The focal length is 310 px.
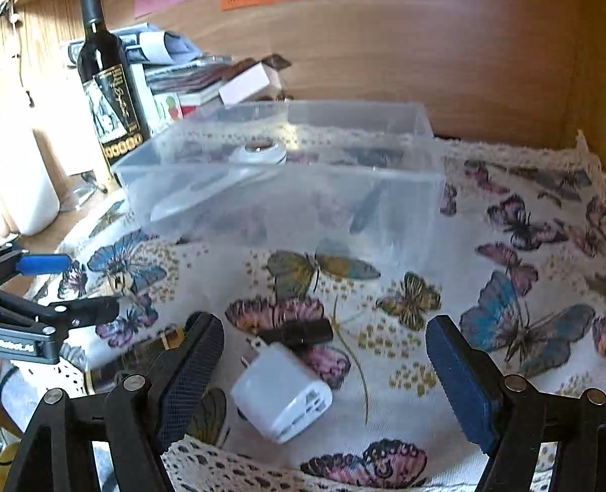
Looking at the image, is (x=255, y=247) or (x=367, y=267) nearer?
(x=367, y=267)

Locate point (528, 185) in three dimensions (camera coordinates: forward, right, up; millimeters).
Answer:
(272, 248, 67)

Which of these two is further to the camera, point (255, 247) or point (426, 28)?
point (426, 28)

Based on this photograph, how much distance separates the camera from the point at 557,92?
0.288 m

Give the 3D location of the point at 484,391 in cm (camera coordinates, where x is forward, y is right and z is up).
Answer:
(6.4, 4.6, -3.8)

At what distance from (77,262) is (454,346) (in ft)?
0.987

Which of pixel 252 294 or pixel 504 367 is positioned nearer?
pixel 504 367

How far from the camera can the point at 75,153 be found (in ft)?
1.287

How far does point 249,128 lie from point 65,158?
32.7 cm

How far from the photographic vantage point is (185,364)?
0.264 feet

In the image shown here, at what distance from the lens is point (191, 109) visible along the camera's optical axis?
368 millimetres

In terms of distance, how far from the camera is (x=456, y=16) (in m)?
0.285

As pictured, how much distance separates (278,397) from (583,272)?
0.804 feet

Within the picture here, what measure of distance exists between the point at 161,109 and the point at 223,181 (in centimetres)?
26.5

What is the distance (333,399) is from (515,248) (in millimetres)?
186

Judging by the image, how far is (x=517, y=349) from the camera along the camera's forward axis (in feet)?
0.476

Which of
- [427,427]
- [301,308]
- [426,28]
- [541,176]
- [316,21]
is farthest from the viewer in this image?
[316,21]

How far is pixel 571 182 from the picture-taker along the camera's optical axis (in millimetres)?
261

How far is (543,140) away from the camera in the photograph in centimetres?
34.2

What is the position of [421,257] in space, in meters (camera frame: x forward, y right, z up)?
(0.205, 0.082, -0.008)

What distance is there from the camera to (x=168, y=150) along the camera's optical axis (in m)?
0.292

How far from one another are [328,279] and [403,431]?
0.361 ft

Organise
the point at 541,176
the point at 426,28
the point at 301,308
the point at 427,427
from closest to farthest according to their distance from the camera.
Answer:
the point at 427,427 < the point at 301,308 < the point at 541,176 < the point at 426,28
